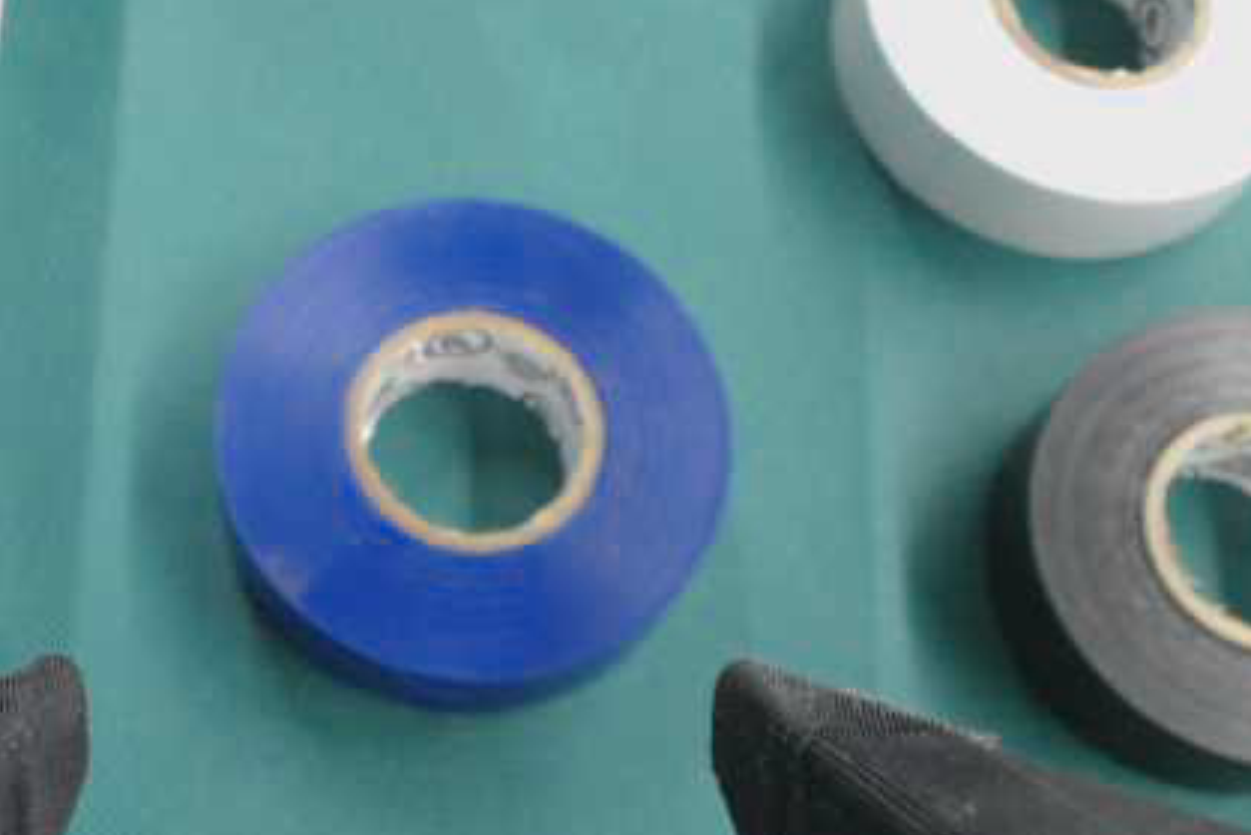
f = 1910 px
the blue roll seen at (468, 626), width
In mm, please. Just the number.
73
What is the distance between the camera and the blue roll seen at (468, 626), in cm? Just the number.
26.2
